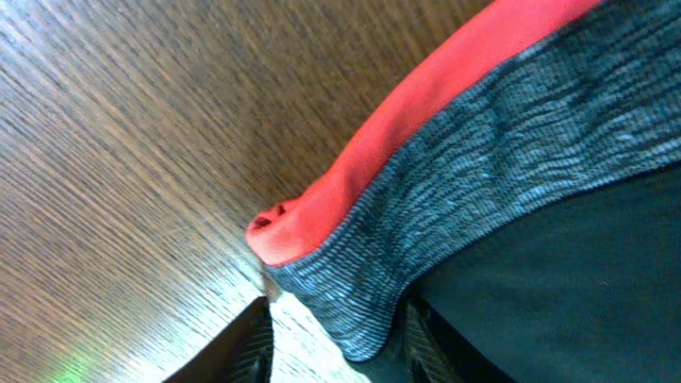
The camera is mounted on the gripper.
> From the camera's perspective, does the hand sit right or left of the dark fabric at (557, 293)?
left
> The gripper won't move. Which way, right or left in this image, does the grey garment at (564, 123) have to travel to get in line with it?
left
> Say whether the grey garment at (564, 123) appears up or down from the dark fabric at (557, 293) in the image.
up
